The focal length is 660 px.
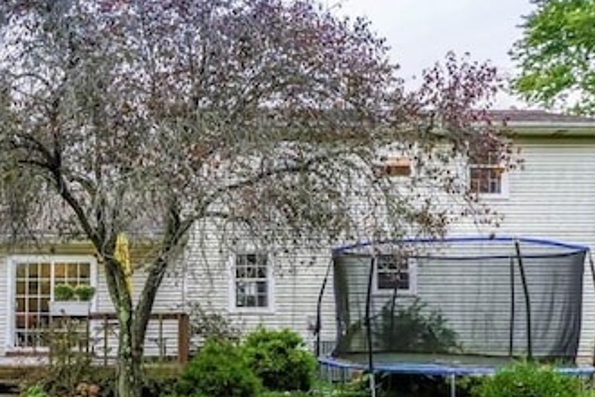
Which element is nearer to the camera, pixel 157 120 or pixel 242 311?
pixel 157 120

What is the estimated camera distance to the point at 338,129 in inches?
275

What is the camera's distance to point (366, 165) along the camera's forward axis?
7.28 meters

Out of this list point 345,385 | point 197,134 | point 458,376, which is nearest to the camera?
point 197,134

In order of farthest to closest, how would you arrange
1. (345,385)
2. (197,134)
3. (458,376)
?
(345,385)
(458,376)
(197,134)

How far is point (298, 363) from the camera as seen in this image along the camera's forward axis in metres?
10.8

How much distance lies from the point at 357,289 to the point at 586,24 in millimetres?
10390

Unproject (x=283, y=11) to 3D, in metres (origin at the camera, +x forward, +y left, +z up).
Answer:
(6.88, 0.16, 1.93)

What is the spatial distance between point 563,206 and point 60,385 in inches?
393

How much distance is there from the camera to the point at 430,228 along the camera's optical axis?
295 inches

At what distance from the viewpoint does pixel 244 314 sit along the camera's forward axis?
40.6 ft

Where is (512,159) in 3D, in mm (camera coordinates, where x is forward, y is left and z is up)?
(13162, -4008, 728)

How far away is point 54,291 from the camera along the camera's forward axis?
11123 mm

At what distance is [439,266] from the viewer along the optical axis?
9550mm

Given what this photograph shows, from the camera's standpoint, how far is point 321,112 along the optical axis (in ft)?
22.6

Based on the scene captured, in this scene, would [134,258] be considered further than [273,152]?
Yes

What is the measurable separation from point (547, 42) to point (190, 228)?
1442 centimetres

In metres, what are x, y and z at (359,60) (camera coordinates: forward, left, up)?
(7.09, -0.63, 1.45)

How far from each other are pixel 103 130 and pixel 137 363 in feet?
10.1

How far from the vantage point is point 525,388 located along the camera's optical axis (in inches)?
289

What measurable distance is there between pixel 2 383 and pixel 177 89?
530cm

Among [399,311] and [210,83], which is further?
[399,311]

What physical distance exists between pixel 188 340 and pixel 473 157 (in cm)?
532
